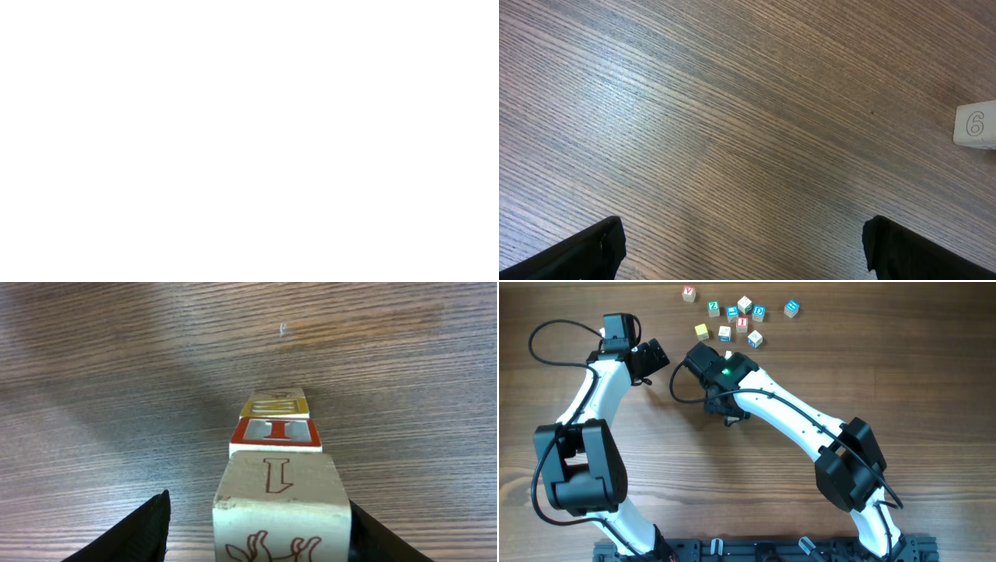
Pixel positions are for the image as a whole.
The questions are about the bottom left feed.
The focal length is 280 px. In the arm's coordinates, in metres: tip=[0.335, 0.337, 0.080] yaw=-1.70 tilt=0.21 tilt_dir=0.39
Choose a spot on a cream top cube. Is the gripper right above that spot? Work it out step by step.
Cream top cube: at (279, 497)
Going straight down, the gripper lands at: (265, 426)
Gap right in the picture ≈ 0.009 m
Gap up in the picture ≈ 0.021 m, ignoring height (the point only appears below the landing spot because of the viewpoint)
Picture right, in the arm's axes = (cos(yaw), sin(yaw)) = (cos(-1.70), sin(-1.70)) = (-0.129, -0.992)
Picture up, in the arm's axes = (-sin(yaw), cos(yaw)) = (0.992, -0.129)
Move = gap right × picture right + gap up × picture up = 0.009 × (-0.129, -0.992) + 0.021 × (0.992, -0.129) = (0.020, -0.012) m
Target = tip + move = (0.335, 0.337) + (0.020, -0.012) = (0.355, 0.325) m
Length of the move = √(0.020² + (-0.012)²) = 0.023 m
Lined up (within 0.02 m)? 0.023 ≥ 0.02, so no
